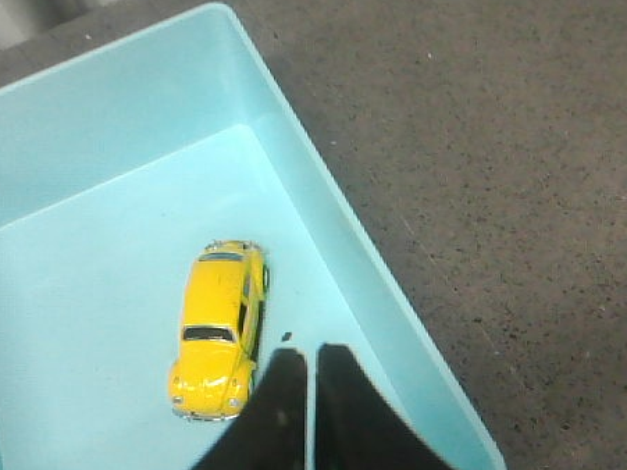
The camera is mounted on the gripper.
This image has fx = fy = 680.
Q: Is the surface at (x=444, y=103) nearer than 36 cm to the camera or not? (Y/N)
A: N.
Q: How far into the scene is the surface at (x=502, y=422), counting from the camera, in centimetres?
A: Depth: 37.2 cm.
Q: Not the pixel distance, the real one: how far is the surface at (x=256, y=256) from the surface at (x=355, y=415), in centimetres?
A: Best guess: 32.8 cm.
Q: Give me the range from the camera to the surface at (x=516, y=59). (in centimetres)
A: Close to 50.6 cm.
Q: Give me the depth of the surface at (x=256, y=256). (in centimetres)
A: That's 41.2 cm.
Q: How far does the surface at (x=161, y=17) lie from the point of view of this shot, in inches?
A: Looks like 22.3 in.
